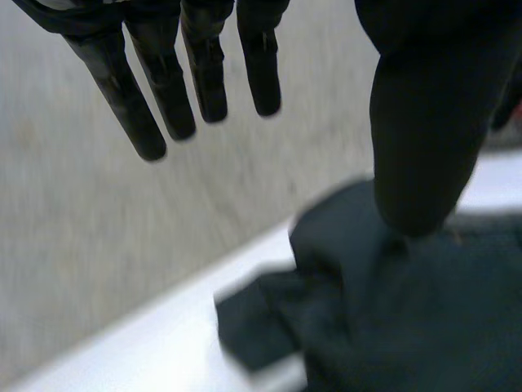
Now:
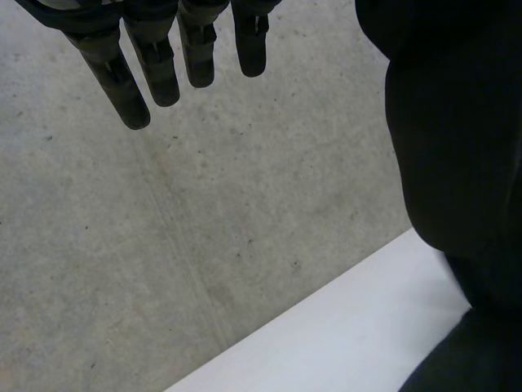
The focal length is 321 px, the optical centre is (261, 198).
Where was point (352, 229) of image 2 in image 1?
[343, 156]
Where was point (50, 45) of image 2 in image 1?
out of view
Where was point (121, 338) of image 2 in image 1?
[146, 242]
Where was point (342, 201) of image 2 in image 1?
[335, 130]
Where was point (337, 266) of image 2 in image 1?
[328, 188]
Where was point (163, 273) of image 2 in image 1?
[177, 191]
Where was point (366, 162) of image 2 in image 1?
[360, 93]
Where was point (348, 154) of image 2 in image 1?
[343, 85]
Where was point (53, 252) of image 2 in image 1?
[85, 172]
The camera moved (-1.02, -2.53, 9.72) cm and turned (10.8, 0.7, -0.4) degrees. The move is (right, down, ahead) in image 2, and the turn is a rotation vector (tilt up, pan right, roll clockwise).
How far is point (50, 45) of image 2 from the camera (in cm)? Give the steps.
Match in image 1: out of view, so can't triangulate
Depth ≈ 58.7 cm
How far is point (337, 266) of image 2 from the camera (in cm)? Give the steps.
Match in image 1: (328, 188)
Lens distortion: small
With the camera's turn undone = (328, 188) rotated by (-10.8, -0.7, 0.4) degrees = (325, 249)
Disparity in y = 249 − 266 = -17 px
Pixels from centre = 249 − 198 = 51 px
Depth = (focal length × move down − pixels from centre × move ahead) ÷ disparity = (321 × (-2.53) − 51 × 9.72) ÷ (-17) = (-812.13 − 495.72) ÷ (-17) = -1307.85 ÷ (-17) = 76.9 cm
